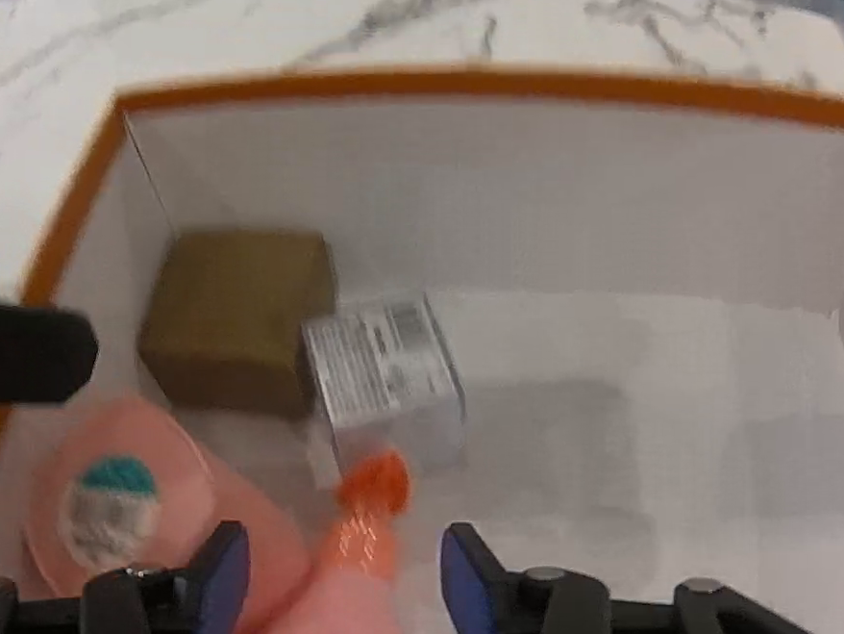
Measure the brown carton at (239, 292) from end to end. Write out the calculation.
Physical size ~ 6.9 cm
Endpoints: (226, 409), (247, 229)
Apparent size = sqrt((247 - 226)**2 + (409 - 229)**2) = 181 px
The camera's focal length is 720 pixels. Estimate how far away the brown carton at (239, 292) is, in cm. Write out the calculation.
Distance = focal length * physical size / apparent size = 720 * 6.9 / 181 = 27.4 cm
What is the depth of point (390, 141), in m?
0.232
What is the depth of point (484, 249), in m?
0.272
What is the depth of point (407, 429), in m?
0.231
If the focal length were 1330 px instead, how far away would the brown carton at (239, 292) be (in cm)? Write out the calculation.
Distance = focal length * physical size / apparent size = 1330 * 6.9 / 181 = 50.7 cm
